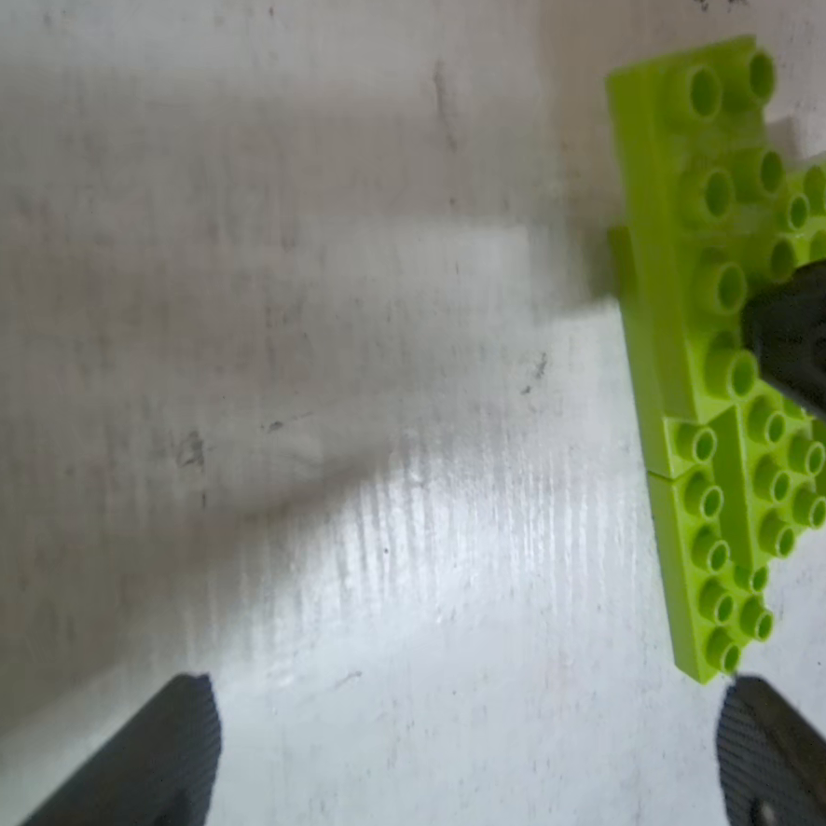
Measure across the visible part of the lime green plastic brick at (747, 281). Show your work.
Real span ≈ 15.5 cm
Edges: (733, 40), (768, 635)
Span in pixels = sqrt((768 - 733)^2 + (635 - 40)^2) = 596 px
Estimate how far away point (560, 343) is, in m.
0.15
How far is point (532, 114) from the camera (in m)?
0.14
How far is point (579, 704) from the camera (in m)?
0.17
